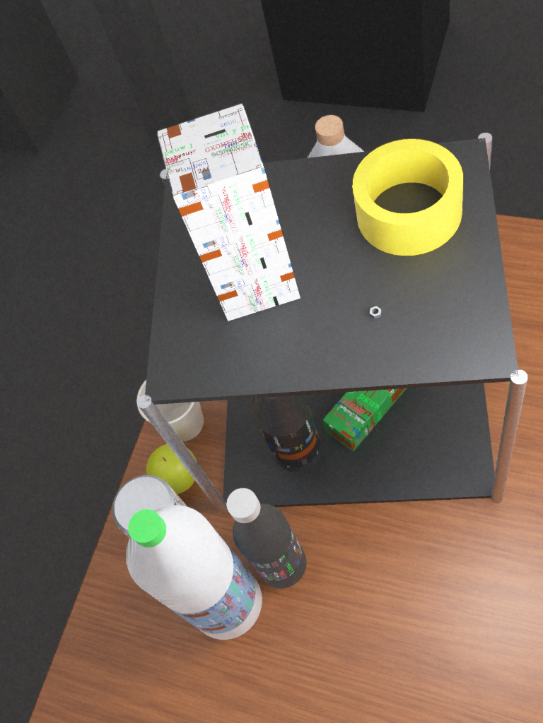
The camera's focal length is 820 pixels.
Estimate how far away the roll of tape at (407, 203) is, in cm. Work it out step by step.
True size ≈ 11.2 cm
Endpoints: (407, 139), (407, 255)
Size in the image = 255 - 139 = 116 px
Distance = focal length · true size / size in the image = 820 · 11.2 / 116 = 79.2 cm
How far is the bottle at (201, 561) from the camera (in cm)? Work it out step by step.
True size ≈ 8.3 cm
Endpoints: (161, 602), (223, 540)
Size in the image = √((223 - 161)² + (602 - 540)²) = 88 px
Distance = focal length · true size / size in the image = 820 · 8.3 / 88 = 77.3 cm
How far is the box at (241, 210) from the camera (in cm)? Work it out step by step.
True size ≈ 7.1 cm
Endpoints: (187, 228), (272, 200)
Size in the image = √((272 - 187)² + (228 - 200)²) = 89 px
Distance = focal length · true size / size in the image = 820 · 7.1 / 89 = 65.4 cm
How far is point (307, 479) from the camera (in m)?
1.03
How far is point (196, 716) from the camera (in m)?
0.93
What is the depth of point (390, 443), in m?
1.03
